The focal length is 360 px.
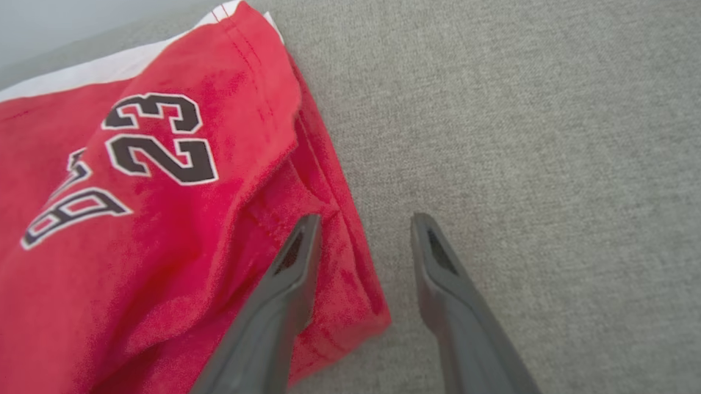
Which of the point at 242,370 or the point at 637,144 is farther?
the point at 637,144

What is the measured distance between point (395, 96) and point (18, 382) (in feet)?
0.418

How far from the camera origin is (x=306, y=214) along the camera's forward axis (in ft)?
0.335

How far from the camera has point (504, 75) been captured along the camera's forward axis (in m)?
0.121

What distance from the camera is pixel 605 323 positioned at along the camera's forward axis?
0.278ft

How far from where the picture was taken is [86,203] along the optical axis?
97mm

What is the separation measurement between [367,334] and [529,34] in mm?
118

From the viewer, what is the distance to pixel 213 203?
4.40 inches

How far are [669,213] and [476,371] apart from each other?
0.249ft

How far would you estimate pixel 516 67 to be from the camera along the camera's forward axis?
121mm

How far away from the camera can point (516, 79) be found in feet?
0.390

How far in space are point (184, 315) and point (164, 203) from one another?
3.1cm

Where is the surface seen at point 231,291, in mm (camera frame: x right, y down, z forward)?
(-32, 26, 101)

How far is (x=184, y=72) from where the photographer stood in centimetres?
13.7

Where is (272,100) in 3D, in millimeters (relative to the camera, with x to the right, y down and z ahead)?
(-26, -32, 122)

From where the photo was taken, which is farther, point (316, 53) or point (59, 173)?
point (316, 53)

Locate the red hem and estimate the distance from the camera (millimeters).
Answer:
(90, 254), 91 millimeters

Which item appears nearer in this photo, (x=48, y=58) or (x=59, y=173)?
(x=59, y=173)
